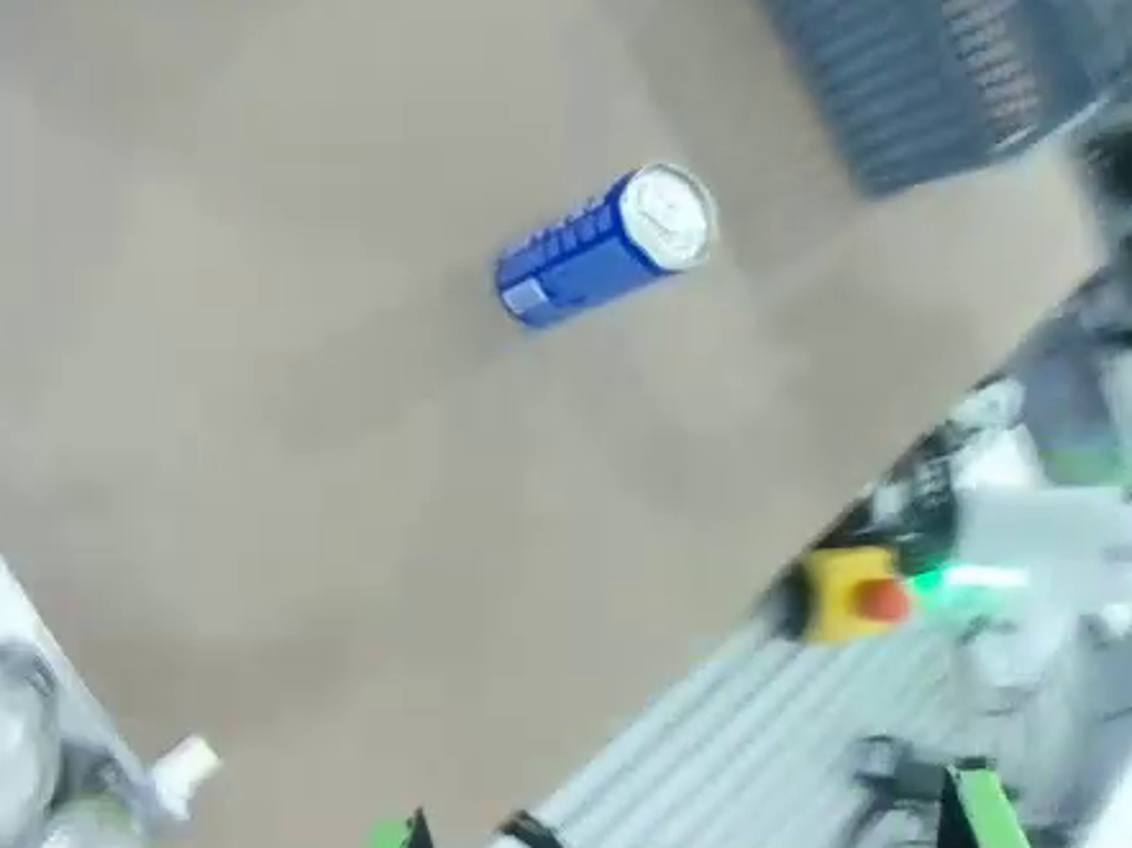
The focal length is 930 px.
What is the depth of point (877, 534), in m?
0.830
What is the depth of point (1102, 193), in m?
2.379
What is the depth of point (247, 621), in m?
0.423
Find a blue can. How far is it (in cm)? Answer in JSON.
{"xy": [644, 231], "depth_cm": 40.3}
